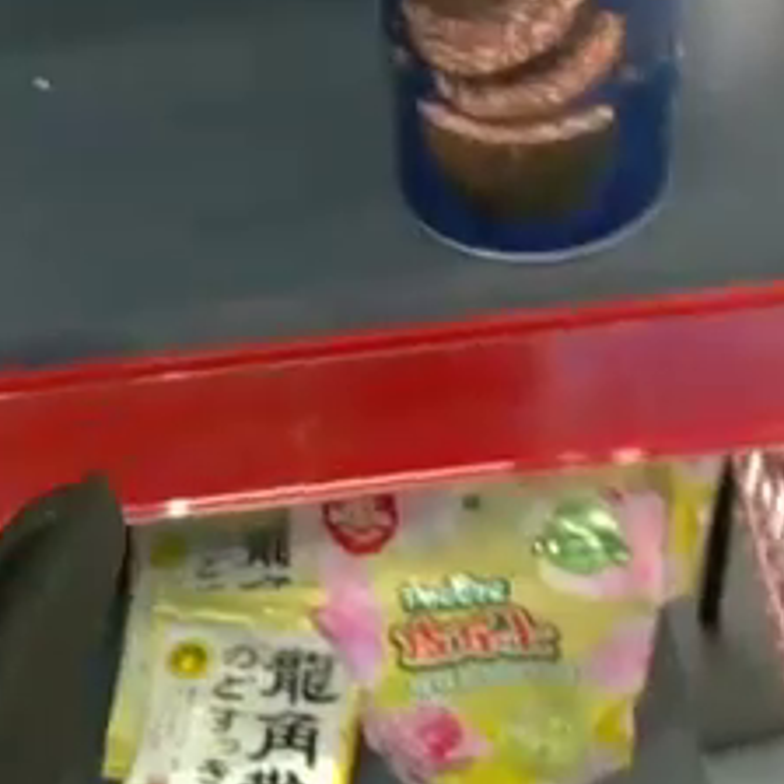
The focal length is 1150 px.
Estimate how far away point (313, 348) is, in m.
0.253
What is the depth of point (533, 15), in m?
0.212
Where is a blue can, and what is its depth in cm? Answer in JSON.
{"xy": [530, 8], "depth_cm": 21.1}
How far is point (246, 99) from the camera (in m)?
0.308
